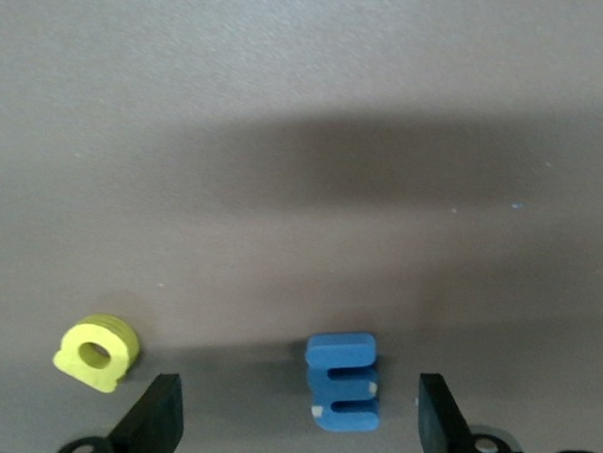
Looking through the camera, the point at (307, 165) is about 146 mm away.
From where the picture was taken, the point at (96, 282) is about 167 mm away.
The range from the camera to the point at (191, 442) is 184 mm.
